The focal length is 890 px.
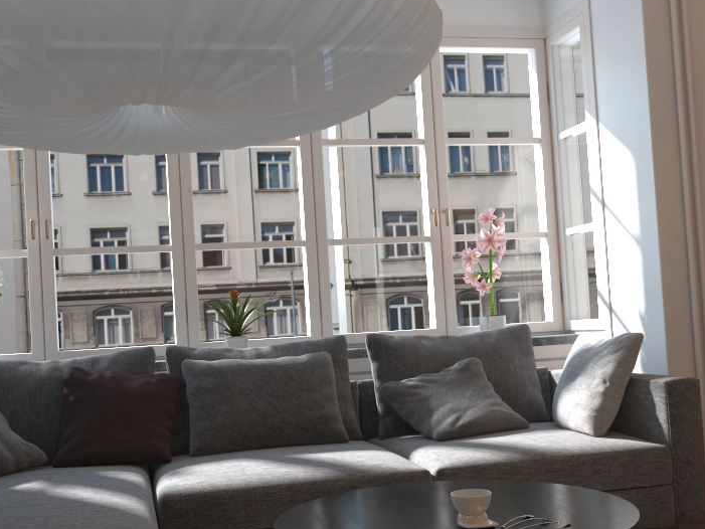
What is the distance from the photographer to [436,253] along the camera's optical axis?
15.8 ft

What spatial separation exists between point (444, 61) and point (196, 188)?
709 inches

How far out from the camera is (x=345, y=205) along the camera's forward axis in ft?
183

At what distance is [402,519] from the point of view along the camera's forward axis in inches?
80.8

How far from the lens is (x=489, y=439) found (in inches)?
139

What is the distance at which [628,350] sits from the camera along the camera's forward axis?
3579 mm

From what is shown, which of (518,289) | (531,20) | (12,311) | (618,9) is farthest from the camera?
(12,311)

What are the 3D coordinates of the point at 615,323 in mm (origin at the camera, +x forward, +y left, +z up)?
(4460, -1318, -295)

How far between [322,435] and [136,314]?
56.8 m

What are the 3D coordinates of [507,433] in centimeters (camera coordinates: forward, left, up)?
(365, -64, -70)

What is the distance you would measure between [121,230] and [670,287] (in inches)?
2267

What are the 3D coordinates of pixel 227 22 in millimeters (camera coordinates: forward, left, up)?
(1669, 232, 450)

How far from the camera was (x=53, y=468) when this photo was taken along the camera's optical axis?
134 inches

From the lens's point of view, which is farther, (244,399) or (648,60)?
(648,60)

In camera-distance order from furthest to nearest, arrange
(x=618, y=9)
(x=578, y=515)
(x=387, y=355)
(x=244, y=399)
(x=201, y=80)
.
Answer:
(x=618, y=9)
(x=387, y=355)
(x=244, y=399)
(x=578, y=515)
(x=201, y=80)

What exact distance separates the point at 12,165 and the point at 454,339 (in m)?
58.9

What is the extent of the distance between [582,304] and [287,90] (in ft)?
96.0

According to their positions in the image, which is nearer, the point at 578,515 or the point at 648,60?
the point at 578,515

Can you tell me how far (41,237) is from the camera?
432cm

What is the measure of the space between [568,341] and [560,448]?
4.45 ft

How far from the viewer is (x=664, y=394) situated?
341cm

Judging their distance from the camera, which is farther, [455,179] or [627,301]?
[455,179]

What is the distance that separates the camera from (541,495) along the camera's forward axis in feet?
7.34
